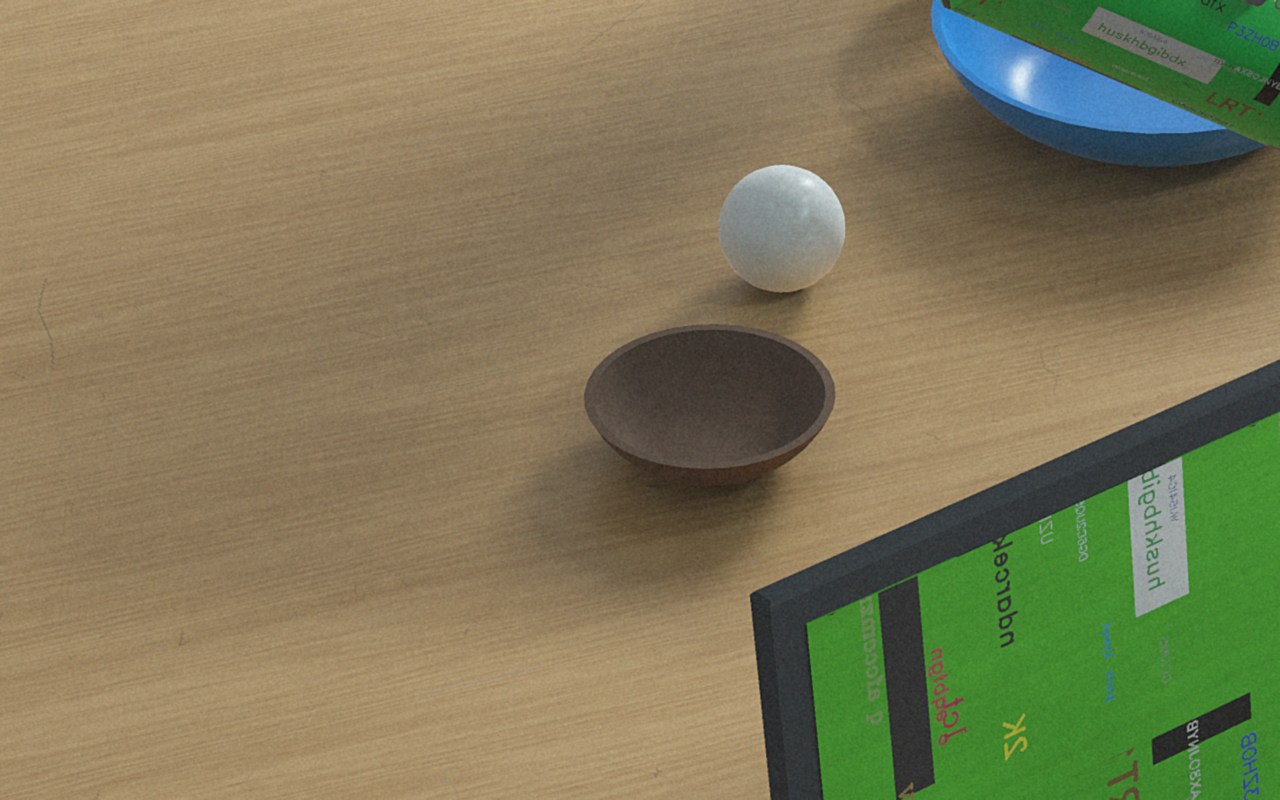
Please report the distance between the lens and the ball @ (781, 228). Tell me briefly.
Close to 5 feet.
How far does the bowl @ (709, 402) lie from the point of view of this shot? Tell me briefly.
5 feet.
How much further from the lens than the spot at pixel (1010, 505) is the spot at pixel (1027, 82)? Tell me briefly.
by 2 feet
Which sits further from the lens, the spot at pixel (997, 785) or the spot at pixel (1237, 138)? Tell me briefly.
The spot at pixel (1237, 138) lies farther out.
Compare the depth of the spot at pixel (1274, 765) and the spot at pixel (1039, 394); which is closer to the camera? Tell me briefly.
The spot at pixel (1274, 765) is closest.
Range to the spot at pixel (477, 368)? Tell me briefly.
5 feet from the camera.
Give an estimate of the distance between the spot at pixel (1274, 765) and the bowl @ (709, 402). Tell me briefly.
Estimated: 1 foot.
